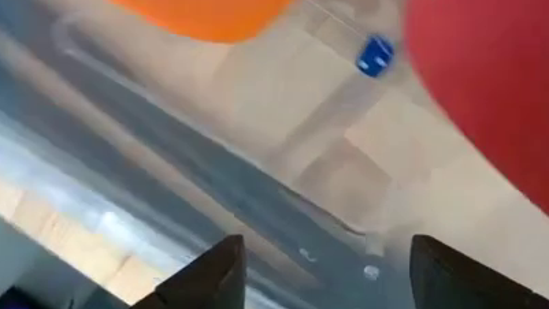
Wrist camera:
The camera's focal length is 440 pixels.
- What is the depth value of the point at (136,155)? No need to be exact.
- 29 cm
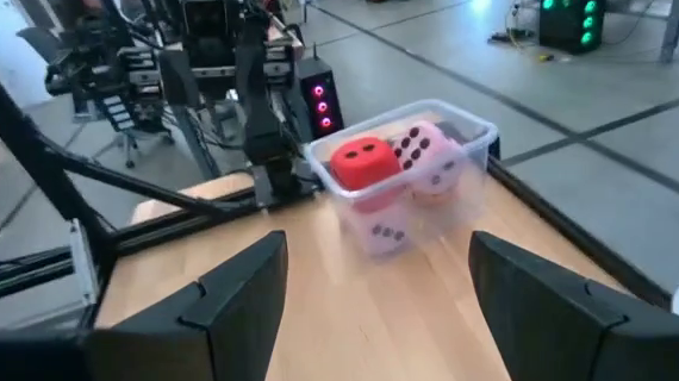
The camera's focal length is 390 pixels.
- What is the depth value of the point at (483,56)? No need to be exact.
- 354 cm
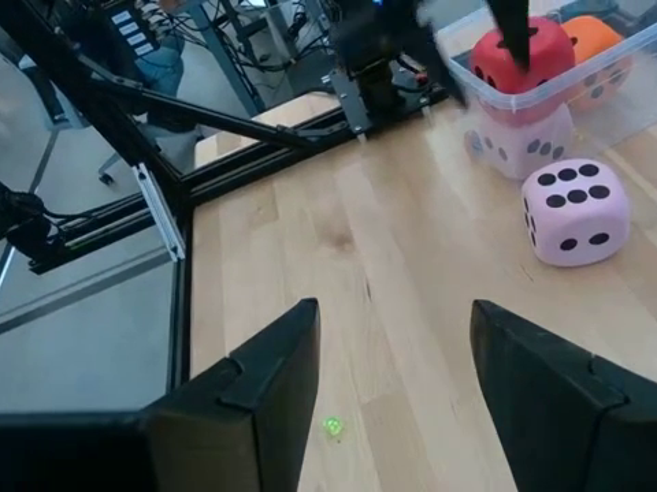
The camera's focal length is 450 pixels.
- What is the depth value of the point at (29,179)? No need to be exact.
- 305 cm
